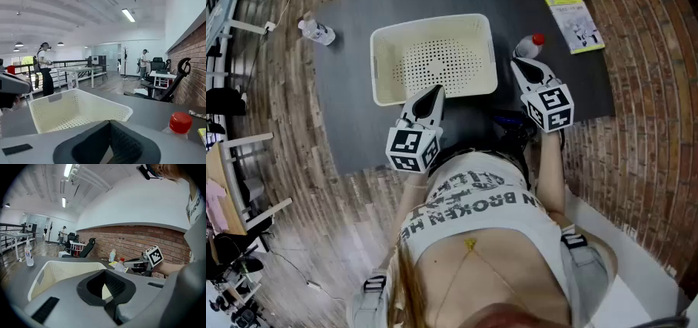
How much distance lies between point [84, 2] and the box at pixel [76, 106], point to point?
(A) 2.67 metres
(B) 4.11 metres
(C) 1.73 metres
B
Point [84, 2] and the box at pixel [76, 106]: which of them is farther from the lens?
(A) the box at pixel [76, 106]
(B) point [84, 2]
B
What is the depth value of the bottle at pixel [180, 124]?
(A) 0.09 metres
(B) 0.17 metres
A
